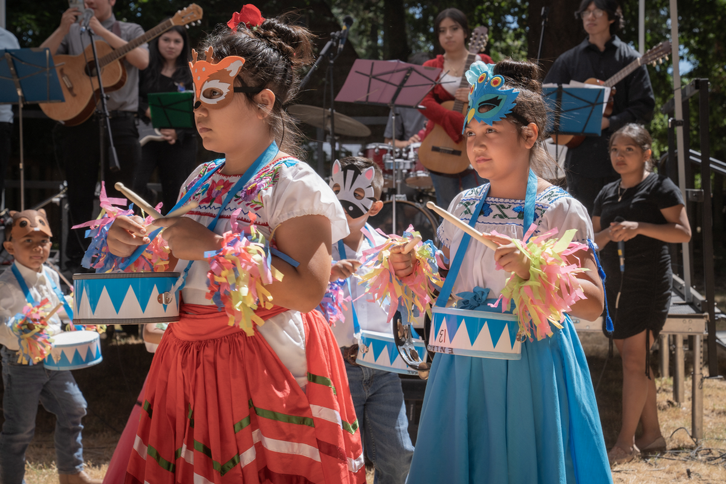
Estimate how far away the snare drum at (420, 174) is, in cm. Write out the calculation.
Edges: (418, 158), (418, 189)
True size across the view ≈ 31.3 cm
Size in pixels = 189 - 158 = 31 px
Focal length ≈ 620 px
Distance from the camera = focal length × true size / size in pixels = 620 × 31.3 / 31 = 626.0 cm
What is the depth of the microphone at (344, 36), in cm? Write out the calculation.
Edges: (349, 15), (341, 52)
True size across the view ≈ 32.5 cm
Size in pixels = √((349 - 341)² + (52 - 15)²) = 38 px
Distance from the camera = focal length × true size / size in pixels = 620 × 32.5 / 38 = 530.3 cm
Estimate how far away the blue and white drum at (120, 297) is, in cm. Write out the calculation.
Edges: (73, 297), (179, 297)
True size across the view ≈ 27.5 cm
Size in pixels = 179 - 73 = 106 px
Distance from the camera = focal length × true size / size in pixels = 620 × 27.5 / 106 = 160.8 cm
